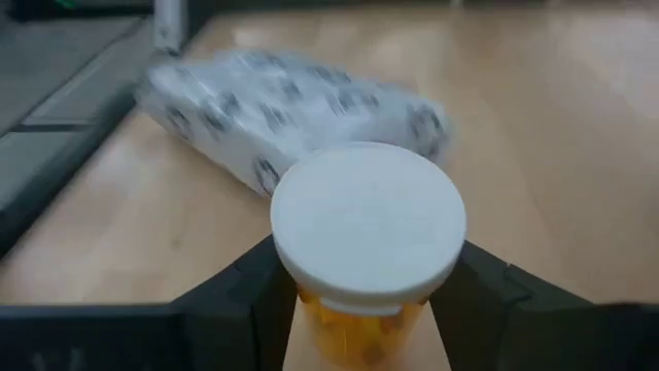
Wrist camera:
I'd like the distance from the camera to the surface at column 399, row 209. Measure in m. 0.078 meters
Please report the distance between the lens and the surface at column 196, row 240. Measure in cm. 17.4 centimeters
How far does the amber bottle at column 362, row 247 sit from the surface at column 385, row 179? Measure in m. 0.020 meters
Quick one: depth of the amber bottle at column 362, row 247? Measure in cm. 7.2 centimeters
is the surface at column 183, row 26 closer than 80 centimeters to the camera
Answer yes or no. yes
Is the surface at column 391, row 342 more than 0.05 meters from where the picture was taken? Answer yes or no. yes
